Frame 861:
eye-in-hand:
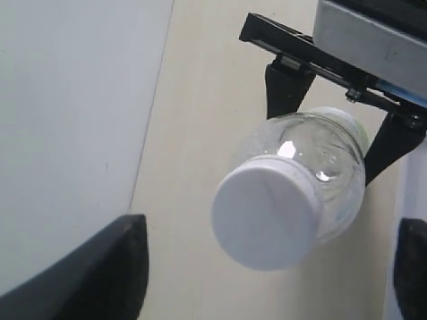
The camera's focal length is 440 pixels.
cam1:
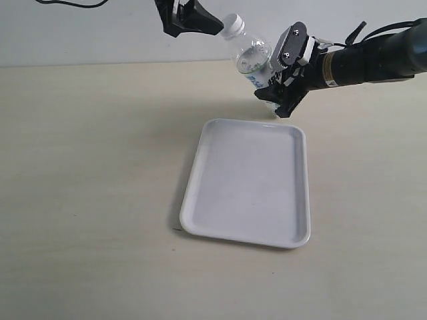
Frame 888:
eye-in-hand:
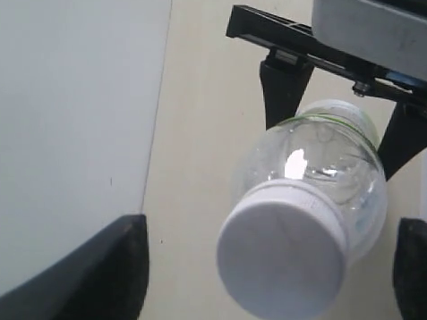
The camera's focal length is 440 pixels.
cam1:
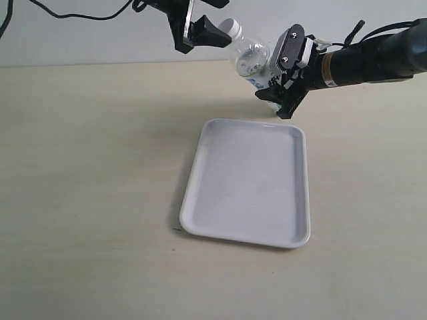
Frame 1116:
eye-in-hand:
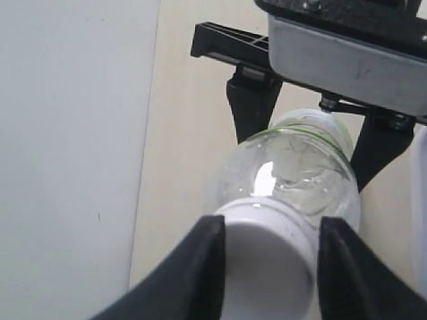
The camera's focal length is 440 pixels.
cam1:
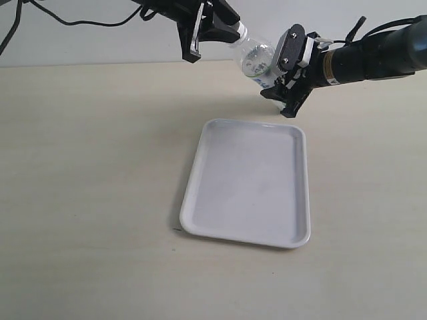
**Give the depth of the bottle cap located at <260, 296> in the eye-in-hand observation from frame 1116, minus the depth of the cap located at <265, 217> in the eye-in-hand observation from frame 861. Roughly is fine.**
-4 cm

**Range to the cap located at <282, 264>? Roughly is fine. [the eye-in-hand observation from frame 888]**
12 cm

